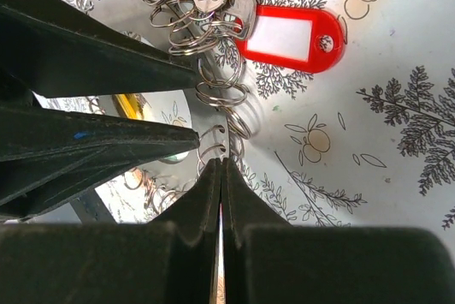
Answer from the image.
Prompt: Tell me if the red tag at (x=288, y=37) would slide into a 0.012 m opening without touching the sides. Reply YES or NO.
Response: NO

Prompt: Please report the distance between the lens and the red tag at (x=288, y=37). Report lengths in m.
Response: Roughly 0.126 m.

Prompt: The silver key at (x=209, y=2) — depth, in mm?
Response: I'd estimate 141 mm.

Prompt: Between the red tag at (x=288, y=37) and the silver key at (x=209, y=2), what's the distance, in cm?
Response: Close to 3.9 cm.

